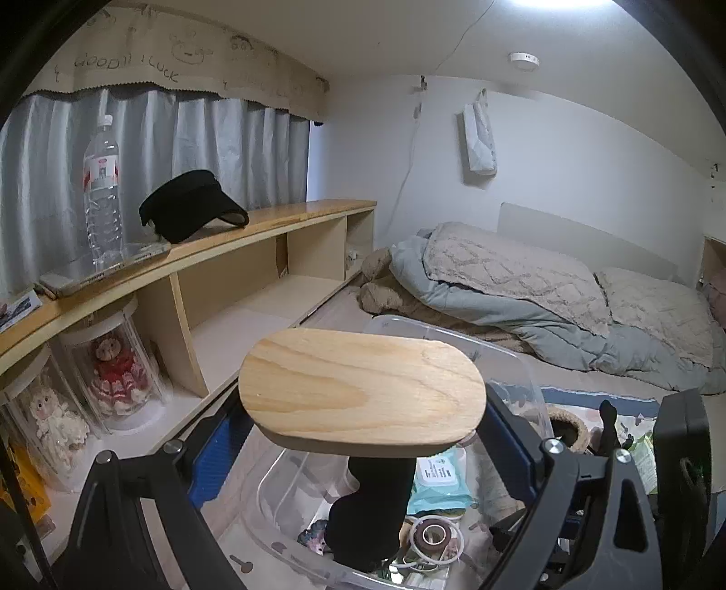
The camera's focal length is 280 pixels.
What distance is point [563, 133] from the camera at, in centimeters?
77.9cm, roughly.
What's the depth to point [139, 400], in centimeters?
Maybe 36.5cm.
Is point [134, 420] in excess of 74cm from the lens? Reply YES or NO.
NO
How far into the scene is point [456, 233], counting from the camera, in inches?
Roughly 36.7in from the viewpoint.
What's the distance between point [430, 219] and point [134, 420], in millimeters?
I get 1249mm.
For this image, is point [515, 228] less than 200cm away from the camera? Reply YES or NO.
YES
